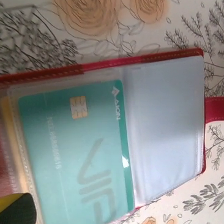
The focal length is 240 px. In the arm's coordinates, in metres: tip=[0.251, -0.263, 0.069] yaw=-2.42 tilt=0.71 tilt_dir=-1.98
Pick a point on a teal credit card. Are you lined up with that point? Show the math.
Teal credit card: pixel (78, 152)
Where the gripper would land if lowered vertically: (85, 168)
Offset right in the picture ≈ -0.003 m
Offset up in the picture ≈ 0.010 m
Picture right, in the arm's axes = (cos(yaw), sin(yaw)) = (cos(-2.42), sin(-2.42)) = (-0.751, -0.661)
Picture up, in the arm's axes = (-sin(yaw), cos(yaw)) = (0.661, -0.751)
Move = offset right × picture right + offset up × picture up = -0.003 × (-0.751, -0.661) + 0.010 × (0.661, -0.751) = (0.009, -0.006) m
Target = tip + move = (0.251, -0.263) + (0.009, -0.006) = (0.260, -0.269) m
Distance to move = √(0.009² + (-0.006)²) = 0.011 m
Lined up (within 0.02 m)? 0.011 < 0.02, so yes
